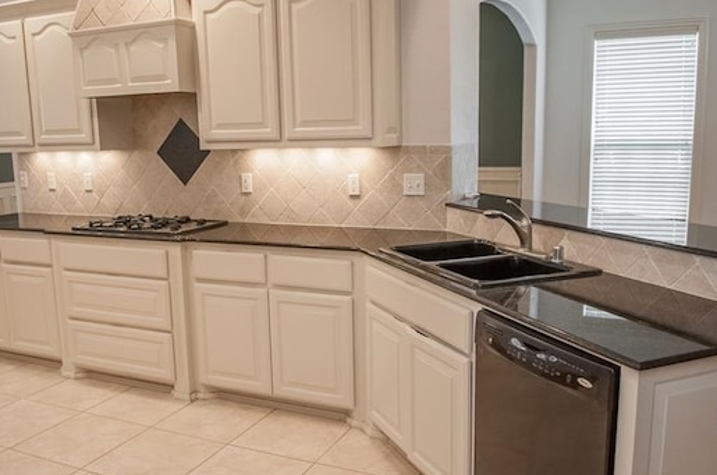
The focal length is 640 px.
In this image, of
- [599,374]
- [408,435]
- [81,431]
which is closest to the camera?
[599,374]

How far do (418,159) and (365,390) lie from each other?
1240 millimetres

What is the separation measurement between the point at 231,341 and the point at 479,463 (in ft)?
5.51

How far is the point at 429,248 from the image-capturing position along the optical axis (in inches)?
119

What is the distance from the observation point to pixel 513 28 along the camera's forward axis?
18.7 ft

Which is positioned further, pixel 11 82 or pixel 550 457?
pixel 11 82

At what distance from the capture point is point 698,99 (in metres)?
5.27

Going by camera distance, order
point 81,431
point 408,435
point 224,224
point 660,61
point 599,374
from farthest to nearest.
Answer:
point 660,61, point 224,224, point 81,431, point 408,435, point 599,374

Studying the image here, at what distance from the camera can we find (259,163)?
3.87 metres

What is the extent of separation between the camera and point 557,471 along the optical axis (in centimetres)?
179

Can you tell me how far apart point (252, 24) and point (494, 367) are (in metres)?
2.26

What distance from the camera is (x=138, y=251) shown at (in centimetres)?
360

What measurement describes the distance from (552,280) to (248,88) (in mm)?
1970

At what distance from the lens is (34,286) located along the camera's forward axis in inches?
158

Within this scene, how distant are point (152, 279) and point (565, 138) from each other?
3.74 meters

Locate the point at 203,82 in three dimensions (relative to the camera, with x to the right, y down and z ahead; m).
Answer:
(-0.86, -0.86, 3.57)

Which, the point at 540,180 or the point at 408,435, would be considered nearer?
the point at 408,435

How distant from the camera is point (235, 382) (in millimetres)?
3480

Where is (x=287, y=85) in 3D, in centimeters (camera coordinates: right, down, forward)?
(-37, -80, 338)

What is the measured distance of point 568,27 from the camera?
5.44 metres

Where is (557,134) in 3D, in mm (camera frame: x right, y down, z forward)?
(1722, -891, 5617)

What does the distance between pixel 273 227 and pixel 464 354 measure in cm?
177

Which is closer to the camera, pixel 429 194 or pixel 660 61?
pixel 429 194
